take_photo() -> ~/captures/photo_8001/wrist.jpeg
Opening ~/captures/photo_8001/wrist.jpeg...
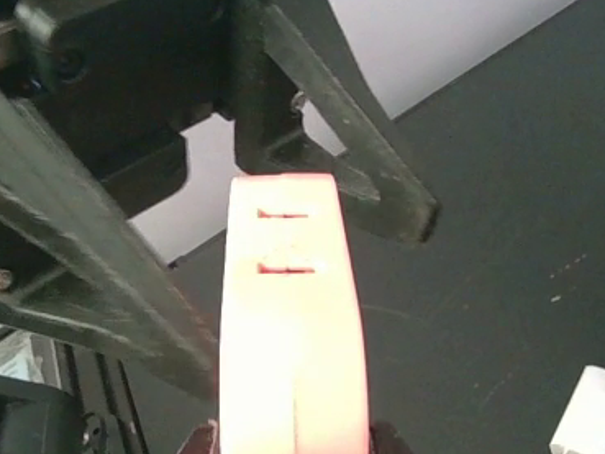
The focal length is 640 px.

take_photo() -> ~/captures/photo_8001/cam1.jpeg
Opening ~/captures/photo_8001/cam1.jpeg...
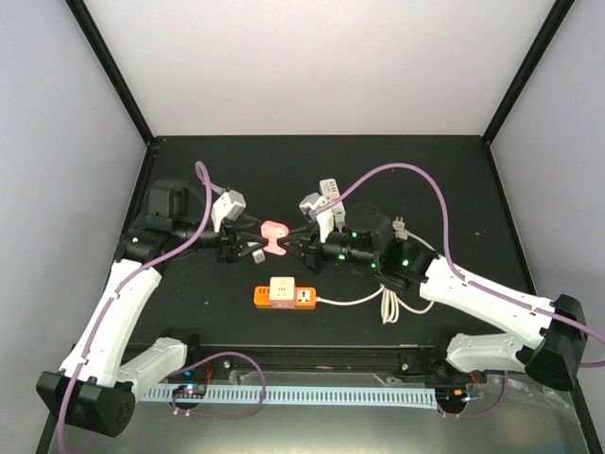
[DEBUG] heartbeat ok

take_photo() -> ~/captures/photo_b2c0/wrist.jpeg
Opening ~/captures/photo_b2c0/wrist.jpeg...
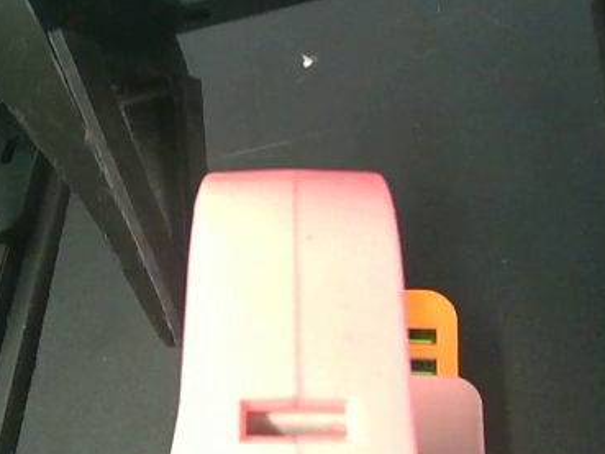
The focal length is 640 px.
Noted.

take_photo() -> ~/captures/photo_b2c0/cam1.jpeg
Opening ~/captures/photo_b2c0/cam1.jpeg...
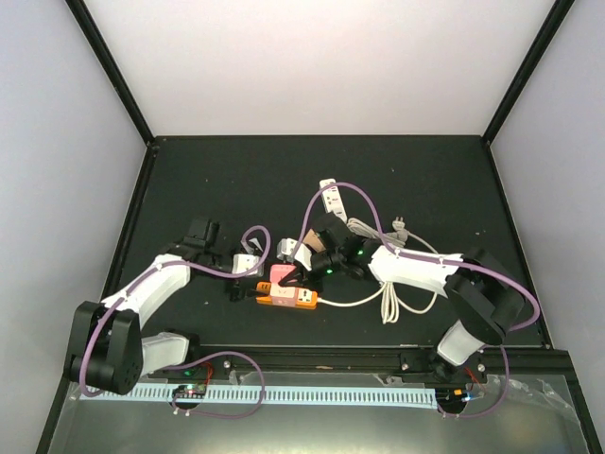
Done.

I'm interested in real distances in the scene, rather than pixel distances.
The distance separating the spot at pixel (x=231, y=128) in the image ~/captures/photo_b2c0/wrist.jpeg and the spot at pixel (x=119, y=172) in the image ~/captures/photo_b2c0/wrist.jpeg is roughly 18 cm.
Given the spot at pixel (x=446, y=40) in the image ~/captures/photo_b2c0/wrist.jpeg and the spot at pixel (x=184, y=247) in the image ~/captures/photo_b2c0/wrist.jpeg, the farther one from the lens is the spot at pixel (x=446, y=40) in the image ~/captures/photo_b2c0/wrist.jpeg.
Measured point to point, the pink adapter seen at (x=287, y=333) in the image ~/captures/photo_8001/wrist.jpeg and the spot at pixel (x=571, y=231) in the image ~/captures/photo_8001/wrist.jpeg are 46 cm apart.
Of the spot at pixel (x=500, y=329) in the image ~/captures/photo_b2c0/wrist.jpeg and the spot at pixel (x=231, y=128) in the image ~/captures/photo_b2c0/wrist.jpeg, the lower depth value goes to the spot at pixel (x=500, y=329) in the image ~/captures/photo_b2c0/wrist.jpeg.
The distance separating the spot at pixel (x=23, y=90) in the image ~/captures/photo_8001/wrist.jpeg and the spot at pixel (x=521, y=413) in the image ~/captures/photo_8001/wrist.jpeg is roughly 36 cm.
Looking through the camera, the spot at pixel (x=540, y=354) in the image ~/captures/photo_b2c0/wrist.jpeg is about 21 cm away.
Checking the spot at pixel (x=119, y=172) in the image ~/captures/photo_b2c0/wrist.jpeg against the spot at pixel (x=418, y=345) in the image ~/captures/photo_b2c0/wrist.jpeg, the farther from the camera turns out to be the spot at pixel (x=418, y=345) in the image ~/captures/photo_b2c0/wrist.jpeg.
